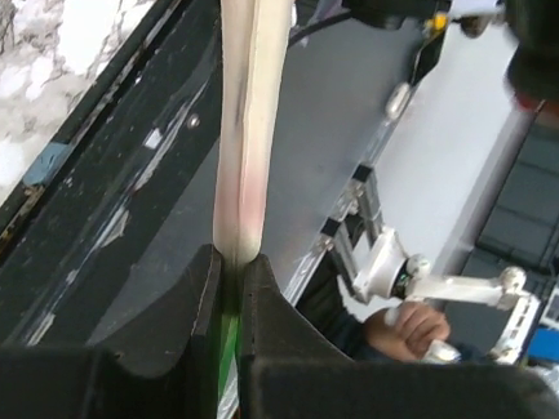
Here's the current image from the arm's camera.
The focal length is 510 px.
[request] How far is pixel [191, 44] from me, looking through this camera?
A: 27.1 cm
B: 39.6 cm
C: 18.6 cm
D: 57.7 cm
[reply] B: 39.6 cm
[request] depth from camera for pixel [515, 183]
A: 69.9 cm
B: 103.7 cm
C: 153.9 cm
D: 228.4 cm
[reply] D: 228.4 cm
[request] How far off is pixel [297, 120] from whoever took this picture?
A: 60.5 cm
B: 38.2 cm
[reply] A: 60.5 cm
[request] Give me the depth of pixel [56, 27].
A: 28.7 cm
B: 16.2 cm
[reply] A: 28.7 cm
